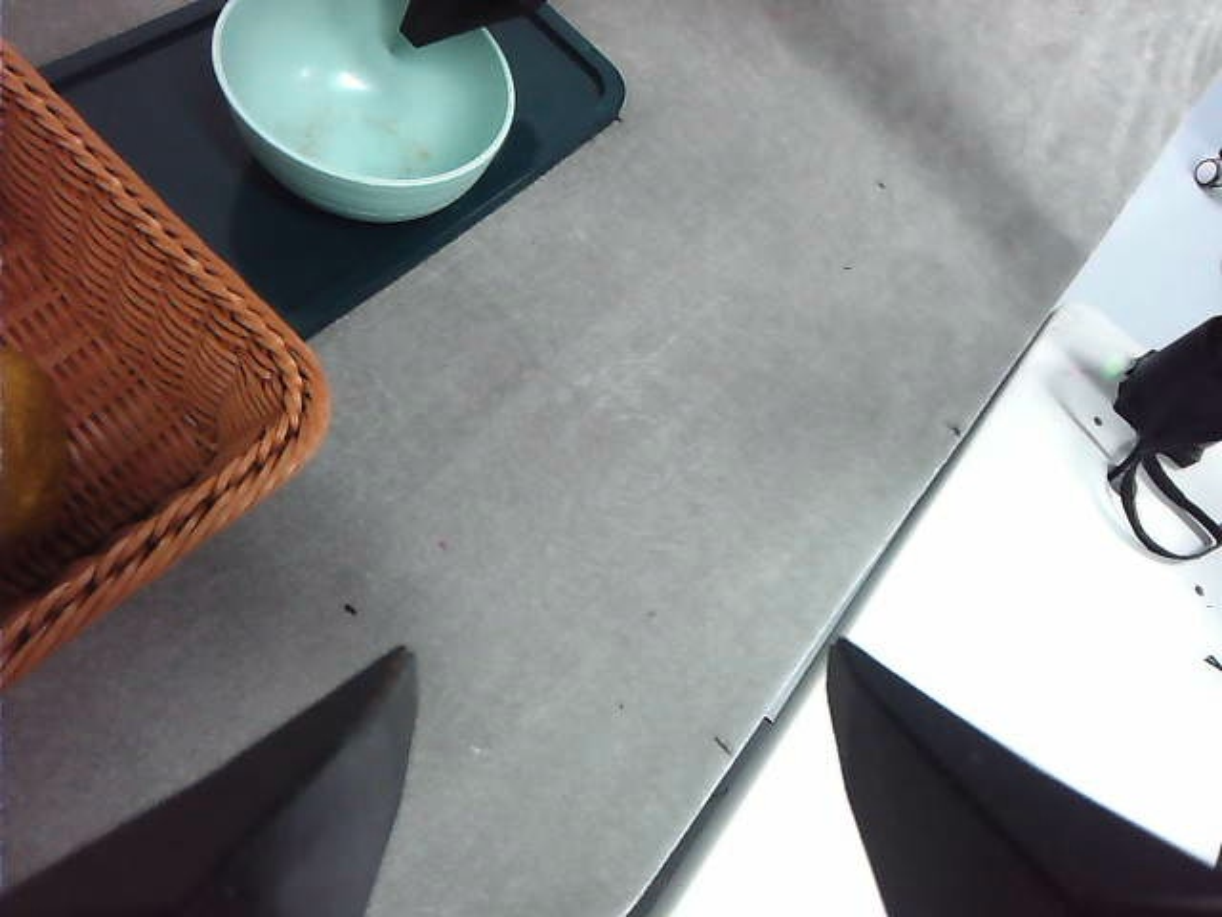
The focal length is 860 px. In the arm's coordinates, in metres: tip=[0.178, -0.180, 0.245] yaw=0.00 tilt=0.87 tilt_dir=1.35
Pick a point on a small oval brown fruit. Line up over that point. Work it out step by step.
Small oval brown fruit: at (31, 411)
Going straight down, the gripper lands at: (471, 823)
Gap right in the image: about -0.155 m
Gap up in the image: about 0.114 m
Image right, in the arm's axes = (cos(yaw), sin(yaw)) = (cos(0.00), sin(0.00)) = (1.000, 0.000)
Image up, in the arm's axes = (-sin(yaw), cos(yaw)) = (0.000, 1.000)
Move = gap right * image right + gap up * image up = -0.155 * (1.000, 0.000) + 0.114 * (0.000, 1.000) = (-0.155, 0.114) m
New position = tip + move = (0.178, -0.180) + (-0.155, 0.114) = (0.023, -0.066) m
Length of the move = sqrt((-0.155)^2 + 0.114^2) = 0.192 m
Lined up to begin with (within 0.02 m)? 0.192 >= 0.02, so no
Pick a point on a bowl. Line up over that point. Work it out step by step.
Bowl: at (379, 128)
Going straight down, the gripper lands at: (471, 823)
Gap right in the image: about -0.071 m
Gap up in the image: about 0.305 m
Image right, in the arm's axes = (cos(yaw), sin(yaw)) = (cos(0.00), sin(0.00)) = (1.000, 0.000)
Image up, in the arm's axes = (-sin(yaw), cos(yaw)) = (0.000, 1.000)
Move = gap right * image right + gap up * image up = -0.071 * (1.000, 0.000) + 0.305 * (0.000, 1.000) = (-0.071, 0.305) m
New position = tip + move = (0.178, -0.180) + (-0.071, 0.305) = (0.107, 0.125) m
Length of the move = sqrt((-0.071)^2 + 0.305^2) = 0.313 m
Lined up to begin with (within 0.02 m)? 0.313 >= 0.02, so no
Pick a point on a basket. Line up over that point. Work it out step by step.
Basket: at (193, 396)
Going straight down, the gripper lands at: (471, 823)
Gap right in the image: about -0.118 m
Gap up in the image: about 0.144 m
Image right, in the arm's axes = (cos(yaw), sin(yaw)) = (cos(0.00), sin(0.00)) = (1.000, 0.000)
Image up, in the arm's axes = (-sin(yaw), cos(yaw)) = (0.000, 1.000)
Move = gap right * image right + gap up * image up = -0.118 * (1.000, 0.000) + 0.144 * (0.000, 1.000) = (-0.118, 0.144) m
New position = tip + move = (0.178, -0.180) + (-0.118, 0.144) = (0.060, -0.036) m
Length of the move = sqrt((-0.118)^2 + 0.144^2) = 0.186 m
Lined up to begin with (within 0.02 m)? 0.186 >= 0.02, so no
